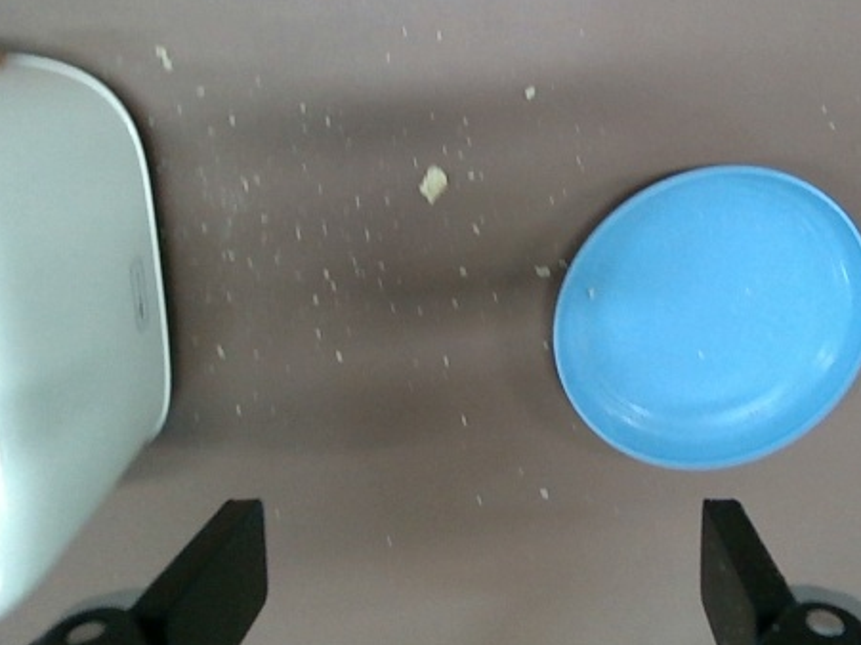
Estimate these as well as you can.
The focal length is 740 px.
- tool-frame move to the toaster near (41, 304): Left: 18.9 cm / up: 2.3 cm / forward: 13.4 cm
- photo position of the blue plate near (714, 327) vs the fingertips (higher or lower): Higher
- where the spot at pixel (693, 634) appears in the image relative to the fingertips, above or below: Below
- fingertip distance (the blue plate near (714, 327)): 32.5 cm
